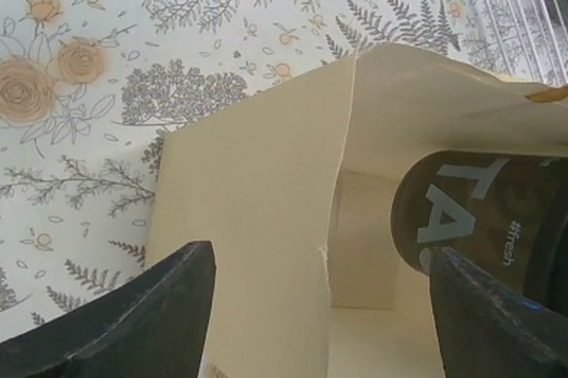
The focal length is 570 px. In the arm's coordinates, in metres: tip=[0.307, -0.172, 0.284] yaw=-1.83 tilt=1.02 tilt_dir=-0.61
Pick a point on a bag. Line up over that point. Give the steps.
Bag: pixel (302, 325)
Going straight down, the gripper lands at: (129, 233)
Error right in the image: about 0.007 m
Error up in the image: about -0.022 m
Image right, in the arm's axes = (cos(yaw), sin(yaw)) = (cos(-1.83), sin(-1.83)) = (-0.256, -0.967)
Image up, in the arm's axes = (-sin(yaw), cos(yaw)) = (0.967, -0.256)
Move = error right * image right + error up * image up = 0.007 * (-0.256, -0.967) + (-0.022) * (0.967, -0.256) = (-0.023, -0.001) m
Goal = tip + move = (0.307, -0.172) + (-0.023, -0.001) = (0.284, -0.173) m
Distance to move = sqrt((-0.023)^2 + (-0.001)^2) = 0.023 m
Lined up before the move (within 0.02 m)? 0.023 >= 0.02, so no
